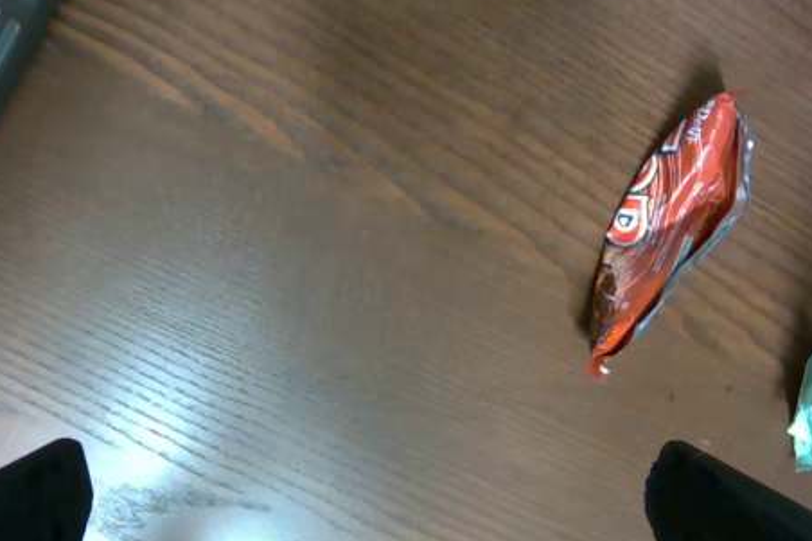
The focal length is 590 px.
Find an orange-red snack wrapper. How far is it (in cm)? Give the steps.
Location: (683, 202)
Edge pixels: (621, 200), (695, 263)
Span in pixels = √((695 - 621)² + (263 - 200)²) = 97 px
Actual span ≈ 5.2 cm
Distance from the camera = focal length · actual span / span in pixels = 590 · 5.2 / 97 = 31.6 cm
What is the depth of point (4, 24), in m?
0.257
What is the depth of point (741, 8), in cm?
33.3
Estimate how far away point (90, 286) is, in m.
0.304
